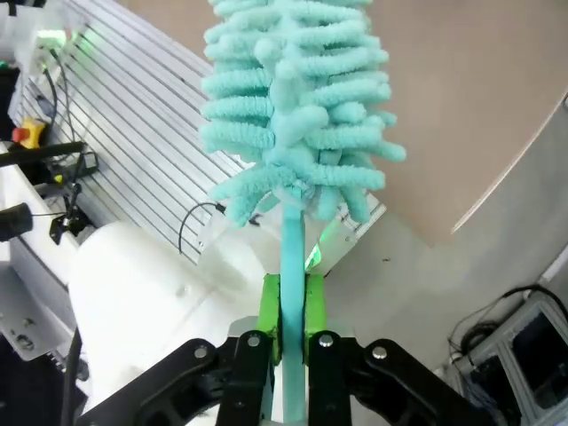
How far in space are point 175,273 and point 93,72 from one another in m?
0.660

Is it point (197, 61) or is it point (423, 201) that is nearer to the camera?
point (423, 201)

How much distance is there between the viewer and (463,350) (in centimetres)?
127.7

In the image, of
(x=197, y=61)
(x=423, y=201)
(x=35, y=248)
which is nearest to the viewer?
(x=423, y=201)

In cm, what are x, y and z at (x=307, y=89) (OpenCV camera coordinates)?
(0.8, -4.3, 10.0)

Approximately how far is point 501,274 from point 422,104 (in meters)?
1.194

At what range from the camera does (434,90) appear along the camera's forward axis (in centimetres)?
34.7

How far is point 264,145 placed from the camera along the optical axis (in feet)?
0.348

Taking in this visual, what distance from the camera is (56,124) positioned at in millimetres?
682

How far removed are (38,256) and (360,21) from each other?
0.930 metres

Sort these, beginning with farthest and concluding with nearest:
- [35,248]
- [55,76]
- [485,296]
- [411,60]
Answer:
[485,296] > [35,248] > [55,76] > [411,60]

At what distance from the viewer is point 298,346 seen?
0.402 feet

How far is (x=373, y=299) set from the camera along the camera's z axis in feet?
4.440

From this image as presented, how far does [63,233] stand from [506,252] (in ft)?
5.141

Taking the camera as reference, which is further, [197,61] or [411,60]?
[197,61]

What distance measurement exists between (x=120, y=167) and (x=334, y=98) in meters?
0.690

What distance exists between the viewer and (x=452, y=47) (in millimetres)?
324

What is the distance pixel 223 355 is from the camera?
0.097m

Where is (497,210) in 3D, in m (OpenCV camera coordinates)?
(0.873, -0.031, 1.114)

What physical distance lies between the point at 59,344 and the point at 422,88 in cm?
99.9

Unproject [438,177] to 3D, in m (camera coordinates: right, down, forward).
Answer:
(0.198, -0.053, 0.377)

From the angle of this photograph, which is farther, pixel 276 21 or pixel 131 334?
pixel 131 334

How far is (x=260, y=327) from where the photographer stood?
110 mm
